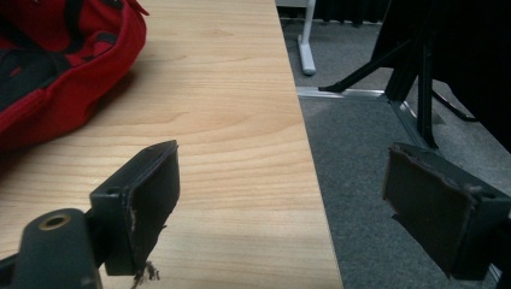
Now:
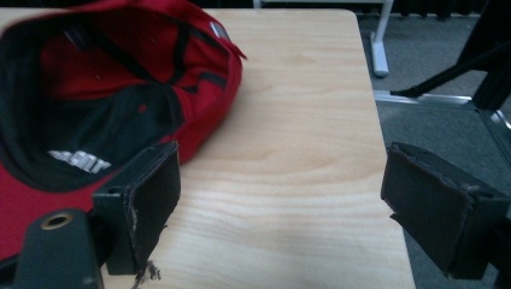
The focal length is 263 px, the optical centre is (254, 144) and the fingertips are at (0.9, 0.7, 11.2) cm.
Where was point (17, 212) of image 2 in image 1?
out of view
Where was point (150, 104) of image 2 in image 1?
[28, 66]
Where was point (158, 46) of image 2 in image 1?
[44, 8]
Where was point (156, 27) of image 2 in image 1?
out of view
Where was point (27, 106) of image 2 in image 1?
out of view
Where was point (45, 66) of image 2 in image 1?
out of view
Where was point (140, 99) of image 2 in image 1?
[15, 62]
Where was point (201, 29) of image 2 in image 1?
out of view
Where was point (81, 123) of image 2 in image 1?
out of view
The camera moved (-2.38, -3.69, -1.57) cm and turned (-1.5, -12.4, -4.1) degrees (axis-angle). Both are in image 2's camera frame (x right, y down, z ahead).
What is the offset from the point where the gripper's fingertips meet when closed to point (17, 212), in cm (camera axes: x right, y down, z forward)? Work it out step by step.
Same point in image 1: out of view, so can't triangulate
Depth by eye ≈ 18.5 cm
Right of the camera ≈ -16.9 cm
Down from the camera ≈ 4.9 cm
Offset = (right, down, depth) - fingertips = (-16.9, 4.9, 18.5) - (0.9, 0.7, 11.2) = (-17.8, 4.2, 7.3) cm
Is that point where the fingertips would close? no
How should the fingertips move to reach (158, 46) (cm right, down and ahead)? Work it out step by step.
Same point in image 1: (44, 8)
Lens distortion: small
Corrected for the turn = (44, 8) rotated by (1.5, 12.4, 4.1) degrees = (131, 6)
Shift in y = 6 - 46 = -40 px
Pixels from centre = 6 - 144 = -138 px
Depth = (focal length * move down - pixels from centre * move ahead) / shift = (263 * (-3.69) - (-138) * (-1.57)) / (-40) = (-970.47 - 216.66) / (-40) = -1187.13 / (-40) = 29.7 cm
Right of the camera ≈ -11.0 cm
Down from the camera ≈ -11.2 cm
Offset = (right, down, depth) - fingertips = (-11.0, -11.2, 29.7) - (0.9, 0.7, 11.2) = (-11.9, -11.9, 18.5) cm
Is that point where the fingertips would close? no
